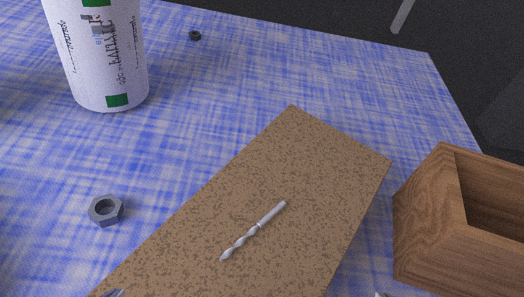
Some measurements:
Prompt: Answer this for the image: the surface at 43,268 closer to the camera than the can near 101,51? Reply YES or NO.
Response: YES.

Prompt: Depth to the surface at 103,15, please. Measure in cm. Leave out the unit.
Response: 22.0

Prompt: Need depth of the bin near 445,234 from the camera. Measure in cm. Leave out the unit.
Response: 18.4

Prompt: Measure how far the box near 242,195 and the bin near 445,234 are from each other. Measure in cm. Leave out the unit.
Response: 12.2

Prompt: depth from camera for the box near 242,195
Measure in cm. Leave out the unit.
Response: 20.7

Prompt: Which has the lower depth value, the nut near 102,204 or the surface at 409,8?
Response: nut near 102,204

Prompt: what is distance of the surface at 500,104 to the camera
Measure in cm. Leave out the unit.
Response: 158.1

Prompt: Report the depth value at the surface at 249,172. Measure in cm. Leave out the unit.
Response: 22.1

